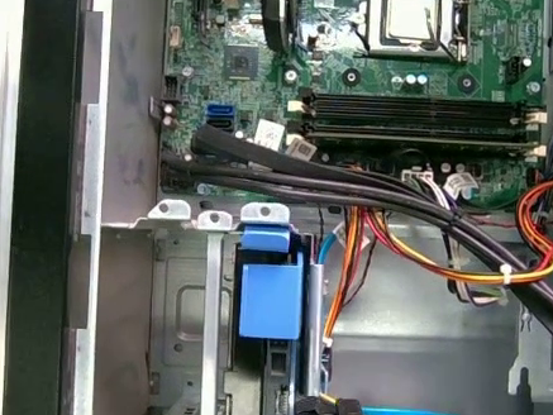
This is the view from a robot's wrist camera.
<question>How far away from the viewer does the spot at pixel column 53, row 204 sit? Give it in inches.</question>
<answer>approximately 6.5 in</answer>
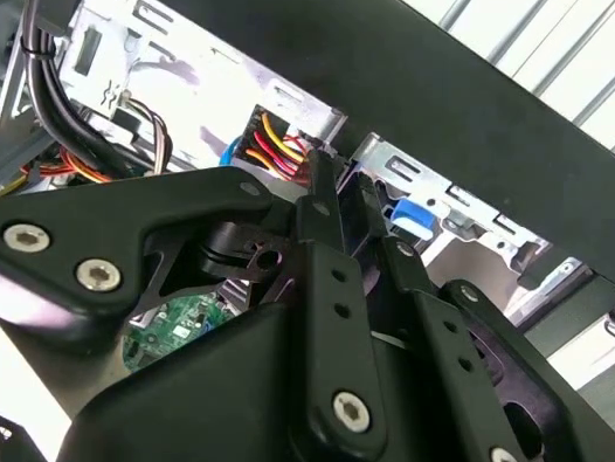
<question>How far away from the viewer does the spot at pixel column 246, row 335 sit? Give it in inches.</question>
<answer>approximately 3.1 in</answer>
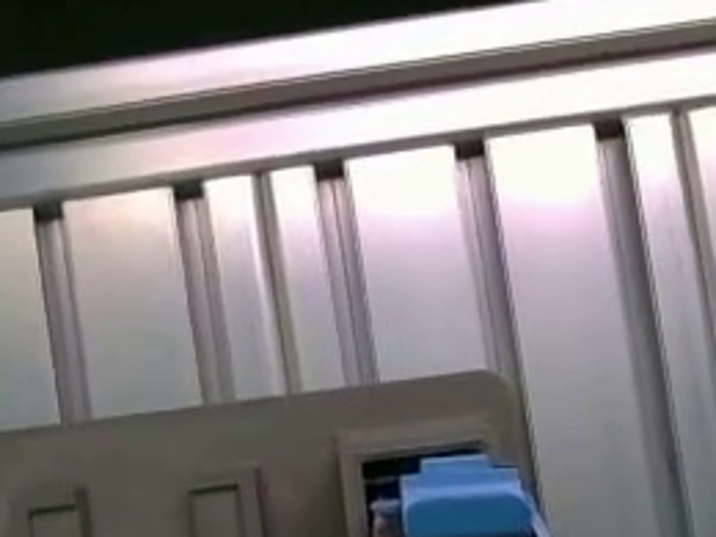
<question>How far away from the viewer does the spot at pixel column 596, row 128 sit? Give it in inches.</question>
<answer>approximately 12.2 in</answer>
